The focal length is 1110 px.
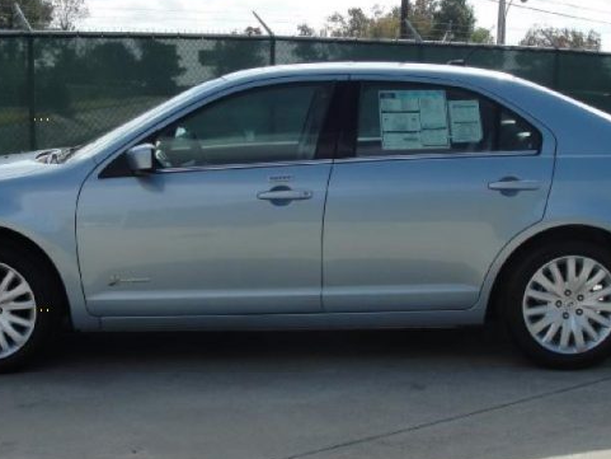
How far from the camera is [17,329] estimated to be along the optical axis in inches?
239

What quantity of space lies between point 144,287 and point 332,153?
127 cm

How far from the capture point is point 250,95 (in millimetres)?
6304

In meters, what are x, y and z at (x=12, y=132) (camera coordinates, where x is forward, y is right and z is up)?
(11.98, -3.17, 1.04)

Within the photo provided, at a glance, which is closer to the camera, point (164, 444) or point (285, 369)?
point (164, 444)

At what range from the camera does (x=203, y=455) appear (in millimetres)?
4906

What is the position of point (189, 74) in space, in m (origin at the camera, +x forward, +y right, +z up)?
(12.77, -1.33, 1.78)

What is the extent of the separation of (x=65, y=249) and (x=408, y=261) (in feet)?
6.12

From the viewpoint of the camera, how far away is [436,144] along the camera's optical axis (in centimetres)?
623

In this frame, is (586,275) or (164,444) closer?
(164,444)

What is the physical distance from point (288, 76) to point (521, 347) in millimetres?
1999

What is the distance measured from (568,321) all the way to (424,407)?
1.10 meters

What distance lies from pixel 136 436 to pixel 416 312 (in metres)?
1.81

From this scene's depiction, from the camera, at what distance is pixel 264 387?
5966 mm

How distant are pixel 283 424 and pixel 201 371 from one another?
1045 mm

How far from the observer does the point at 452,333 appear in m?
7.13

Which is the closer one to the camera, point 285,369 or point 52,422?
point 52,422

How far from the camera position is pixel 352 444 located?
16.6 feet

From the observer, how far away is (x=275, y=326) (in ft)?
20.3

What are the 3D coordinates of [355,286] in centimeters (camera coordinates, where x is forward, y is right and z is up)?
(611, 27, -31)

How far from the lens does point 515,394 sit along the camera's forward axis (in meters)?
5.83
